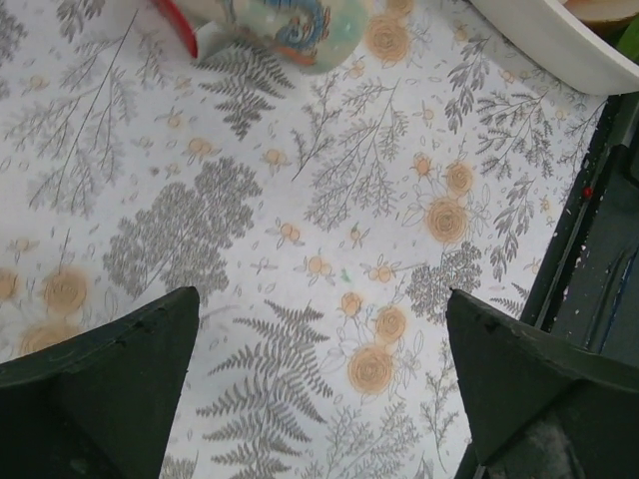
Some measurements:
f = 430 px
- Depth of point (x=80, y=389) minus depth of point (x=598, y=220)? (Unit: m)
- Approximately -0.347 meters.
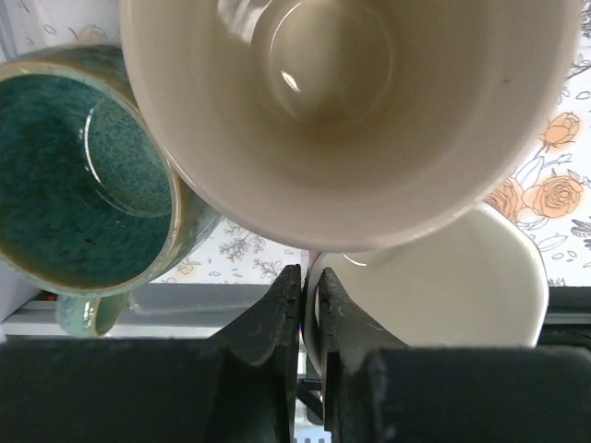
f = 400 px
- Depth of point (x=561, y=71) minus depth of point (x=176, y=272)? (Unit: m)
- Approximately -0.180 meters.
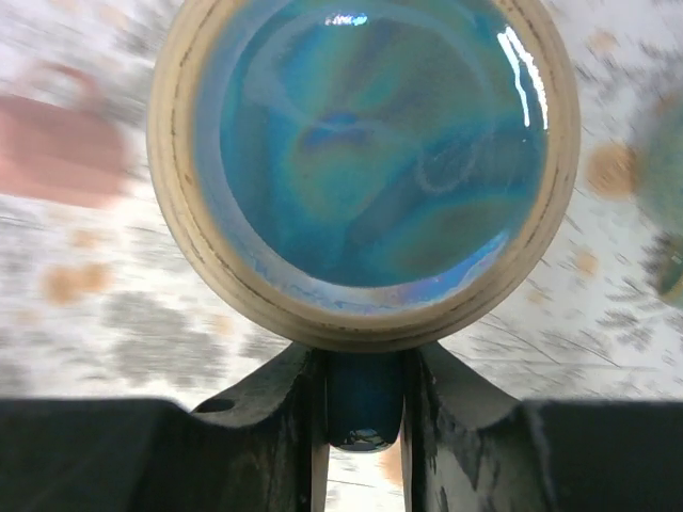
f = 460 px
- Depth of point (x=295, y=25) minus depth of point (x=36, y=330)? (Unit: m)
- Approximately -0.386 meters.
